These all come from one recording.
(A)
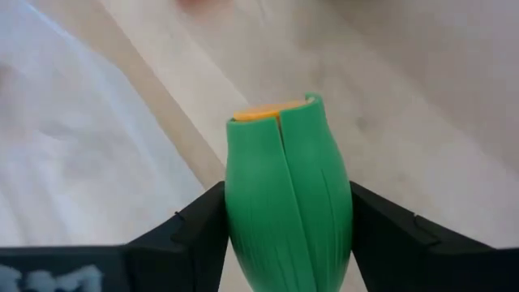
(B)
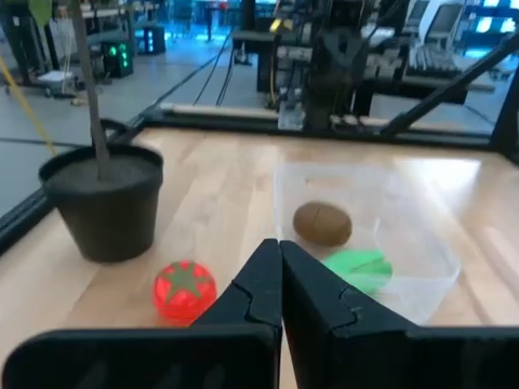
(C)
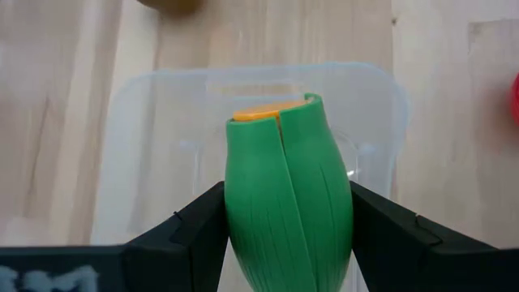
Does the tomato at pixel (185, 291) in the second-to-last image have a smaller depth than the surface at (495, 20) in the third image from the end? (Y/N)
N
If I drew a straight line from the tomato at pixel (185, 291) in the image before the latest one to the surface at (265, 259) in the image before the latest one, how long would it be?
21.5 cm
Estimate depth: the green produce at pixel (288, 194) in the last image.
7.3 cm
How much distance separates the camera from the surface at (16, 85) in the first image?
27.7 cm
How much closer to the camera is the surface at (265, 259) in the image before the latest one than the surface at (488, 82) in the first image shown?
8.0 cm
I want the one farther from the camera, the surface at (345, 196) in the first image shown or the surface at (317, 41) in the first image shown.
The surface at (317, 41) in the first image shown
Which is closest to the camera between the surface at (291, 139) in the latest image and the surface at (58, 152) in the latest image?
The surface at (291, 139) in the latest image
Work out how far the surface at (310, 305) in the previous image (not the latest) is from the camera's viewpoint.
7.0 cm
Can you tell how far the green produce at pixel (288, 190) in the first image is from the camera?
7.5 cm
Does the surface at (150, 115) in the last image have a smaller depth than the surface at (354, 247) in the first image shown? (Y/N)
N
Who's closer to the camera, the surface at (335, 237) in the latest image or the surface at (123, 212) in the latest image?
The surface at (335, 237) in the latest image
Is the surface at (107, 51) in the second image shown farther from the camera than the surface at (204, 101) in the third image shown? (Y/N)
Y
